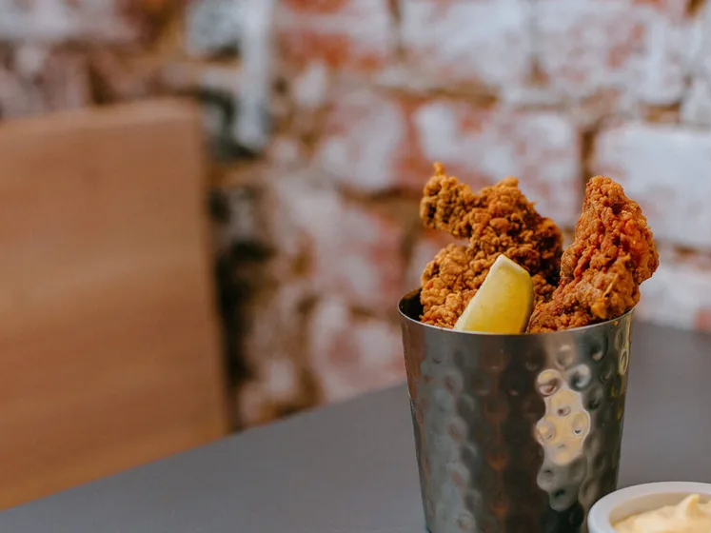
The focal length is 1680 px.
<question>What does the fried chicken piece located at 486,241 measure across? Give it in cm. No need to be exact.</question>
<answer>Roughly 5 cm.</answer>
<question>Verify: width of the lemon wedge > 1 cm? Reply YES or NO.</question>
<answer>YES.</answer>
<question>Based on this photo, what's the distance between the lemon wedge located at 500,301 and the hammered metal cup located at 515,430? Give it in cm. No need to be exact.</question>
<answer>Roughly 5 cm.</answer>
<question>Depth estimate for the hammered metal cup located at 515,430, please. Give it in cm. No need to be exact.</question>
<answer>Roughly 65 cm.</answer>
